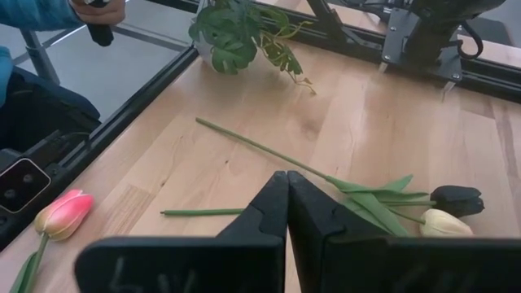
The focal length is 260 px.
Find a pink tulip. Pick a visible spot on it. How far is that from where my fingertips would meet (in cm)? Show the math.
Where the fingertips would meet: at (285, 189), depth ≈ 10.9 cm
Pink tulip: at (59, 219), depth ≈ 23.3 cm
Ahead = object depth − fingertip depth = 23.3 − 10.9 = 12.4 cm
Right of the fingertips ≈ -18.9 cm
Down from the fingertips ≈ 4.8 cm
Total distance = √(ahead² + right² + down²) = √(12.4² + (-18.9)² + 4.8²) = 23.1 cm
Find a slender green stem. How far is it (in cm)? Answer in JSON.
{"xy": [199, 120], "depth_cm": 35.2}
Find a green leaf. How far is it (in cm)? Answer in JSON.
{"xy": [29, 261], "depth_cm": 22.9}
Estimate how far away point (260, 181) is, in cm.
30.1
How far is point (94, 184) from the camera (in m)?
0.288
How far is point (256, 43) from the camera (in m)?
0.349
